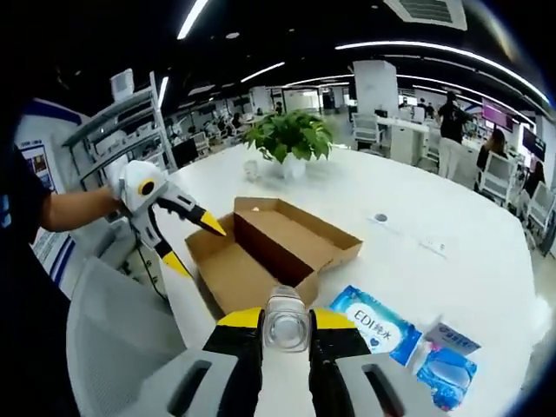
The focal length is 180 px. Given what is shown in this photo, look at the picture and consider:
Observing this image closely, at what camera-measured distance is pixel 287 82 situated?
484.2 centimetres

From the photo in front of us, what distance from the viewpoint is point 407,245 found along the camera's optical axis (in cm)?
40.0

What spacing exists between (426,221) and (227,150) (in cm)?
169.2

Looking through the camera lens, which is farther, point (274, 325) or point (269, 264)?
point (269, 264)

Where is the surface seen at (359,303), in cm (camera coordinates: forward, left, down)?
(27.7, -12.5, 13.8)

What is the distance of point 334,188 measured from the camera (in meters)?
0.69

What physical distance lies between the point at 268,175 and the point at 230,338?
861 mm

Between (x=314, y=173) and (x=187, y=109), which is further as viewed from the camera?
(x=187, y=109)

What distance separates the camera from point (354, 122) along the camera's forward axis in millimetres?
2810

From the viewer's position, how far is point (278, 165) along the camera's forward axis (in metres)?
0.80

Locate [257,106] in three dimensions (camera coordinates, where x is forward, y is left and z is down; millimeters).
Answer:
(5364, 990, -4013)

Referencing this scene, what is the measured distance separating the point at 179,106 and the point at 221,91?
1500 mm

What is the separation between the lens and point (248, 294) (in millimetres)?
362

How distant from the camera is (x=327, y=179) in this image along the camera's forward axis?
2.493 feet

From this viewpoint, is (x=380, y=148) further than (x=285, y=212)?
Yes

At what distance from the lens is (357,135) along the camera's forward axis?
288.9cm

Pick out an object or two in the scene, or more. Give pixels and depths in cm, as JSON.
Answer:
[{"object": "blue wipes pack", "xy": [378, 329], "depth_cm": 23.0}, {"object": "box", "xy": [287, 239], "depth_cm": 39.1}, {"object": "potted plant", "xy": [291, 135], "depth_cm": 65.7}]

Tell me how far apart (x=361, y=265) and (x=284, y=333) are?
339mm
